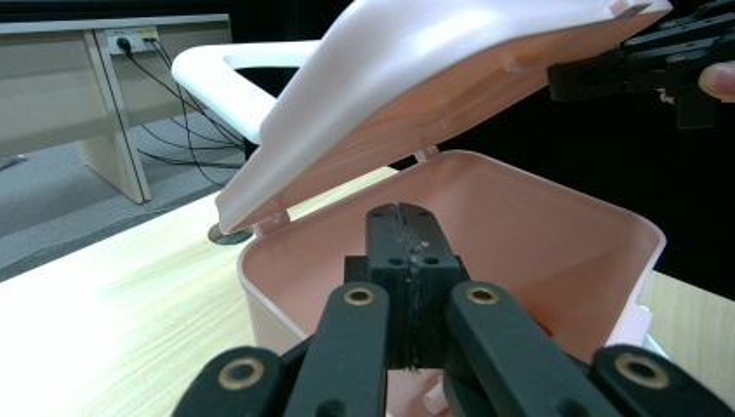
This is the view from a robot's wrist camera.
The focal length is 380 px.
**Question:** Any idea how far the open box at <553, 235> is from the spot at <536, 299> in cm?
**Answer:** Best guess: 6.1 centimeters.

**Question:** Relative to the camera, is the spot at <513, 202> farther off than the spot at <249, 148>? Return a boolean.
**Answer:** False

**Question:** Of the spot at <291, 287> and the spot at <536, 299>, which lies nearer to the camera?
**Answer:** The spot at <291, 287> sits closer.

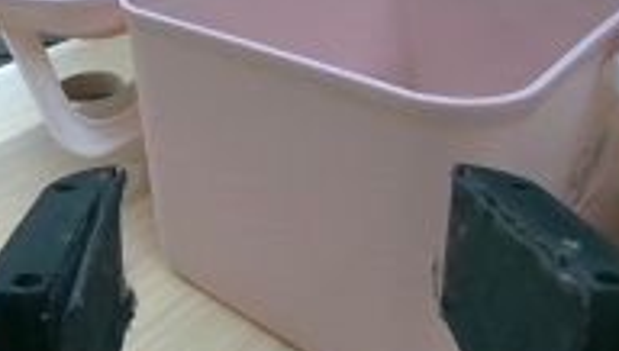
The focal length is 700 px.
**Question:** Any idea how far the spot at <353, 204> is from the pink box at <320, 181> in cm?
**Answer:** Best guess: 1.3 centimeters.

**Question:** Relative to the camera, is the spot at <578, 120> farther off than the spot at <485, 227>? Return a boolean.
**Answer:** True

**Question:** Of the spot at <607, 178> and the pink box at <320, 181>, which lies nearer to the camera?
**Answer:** The pink box at <320, 181> sits closer.

